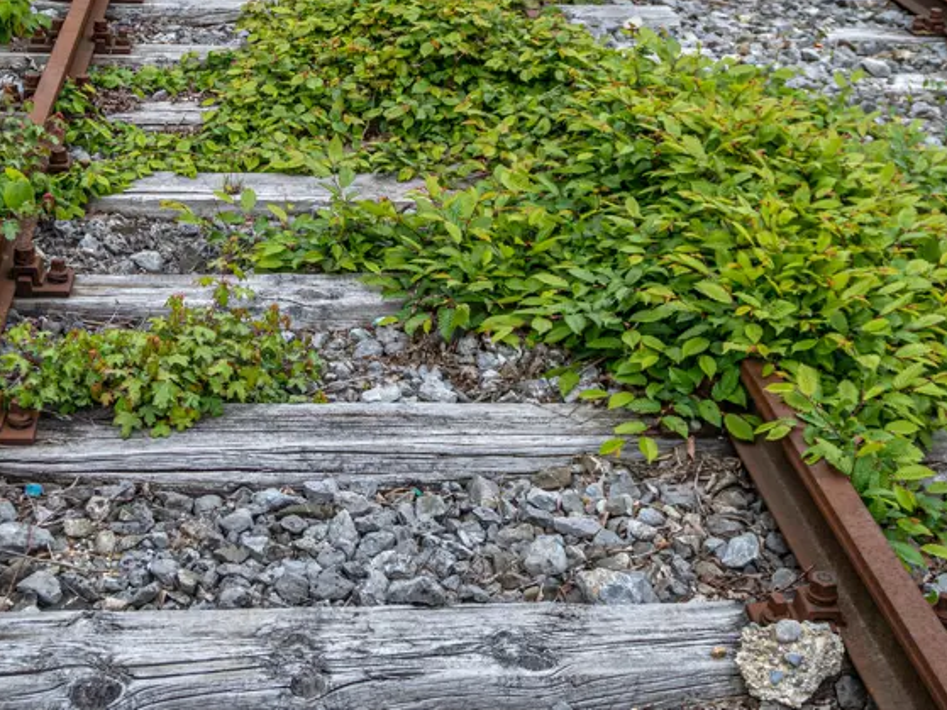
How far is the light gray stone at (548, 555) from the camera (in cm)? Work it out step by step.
Opposite edges: (523, 561), (568, 561)
Actual size: about 11.4 cm
Size in the image = 568 - 523 = 45 px
Focal length: about 1200 px
Depth = focal length * actual size / size in the image = 1200 * 11.4 / 45 = 304.0 cm
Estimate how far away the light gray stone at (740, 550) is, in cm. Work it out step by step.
Opposite edges: (721, 563), (758, 539)
Actual size: about 11.4 cm
Size in the image = sqrt((758 - 721)^2 + (563 - 539)^2) = 44 px
Depth = focal length * actual size / size in the image = 1200 * 11.4 / 44 = 310.9 cm
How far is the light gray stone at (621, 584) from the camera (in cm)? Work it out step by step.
Opposite edges: (577, 584), (653, 589)
Actual size: about 18.8 cm
Size in the image = sqrt((653 - 577)^2 + (589 - 584)^2) = 76 px
Depth = focal length * actual size / size in the image = 1200 * 18.8 / 76 = 296.8 cm
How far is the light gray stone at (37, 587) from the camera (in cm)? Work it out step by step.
Opposite edges: (17, 587), (61, 587)
Actual size: about 10.6 cm
Size in the image = 61 - 17 = 44 px
Depth = focal length * actual size / size in the image = 1200 * 10.6 / 44 = 289.1 cm
